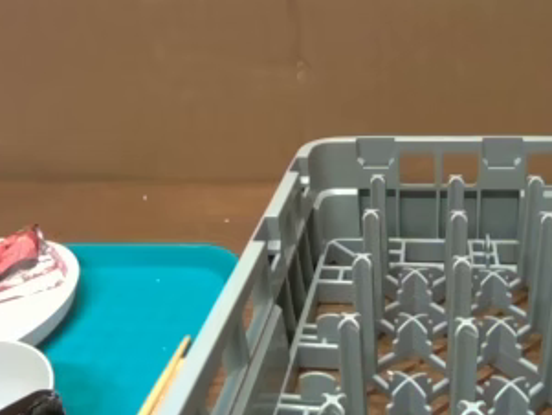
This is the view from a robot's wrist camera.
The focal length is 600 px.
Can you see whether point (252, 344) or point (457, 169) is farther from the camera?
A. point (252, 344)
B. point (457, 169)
B
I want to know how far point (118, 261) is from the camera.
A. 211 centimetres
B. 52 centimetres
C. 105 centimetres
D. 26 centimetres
B
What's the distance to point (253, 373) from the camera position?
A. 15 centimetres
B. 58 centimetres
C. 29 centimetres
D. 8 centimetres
C
